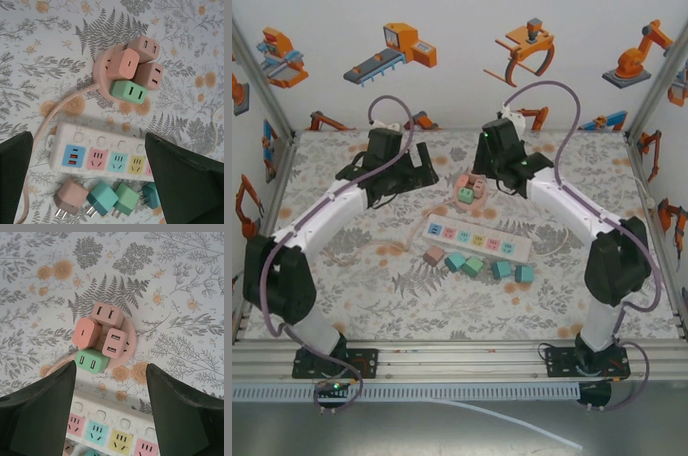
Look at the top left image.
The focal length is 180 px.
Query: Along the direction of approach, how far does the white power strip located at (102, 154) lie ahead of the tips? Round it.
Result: About 6 cm.
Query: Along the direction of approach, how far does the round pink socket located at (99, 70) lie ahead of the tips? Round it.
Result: About 17 cm.
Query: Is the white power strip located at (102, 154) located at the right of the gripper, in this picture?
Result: Yes.
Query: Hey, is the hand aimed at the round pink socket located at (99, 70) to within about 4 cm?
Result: No.
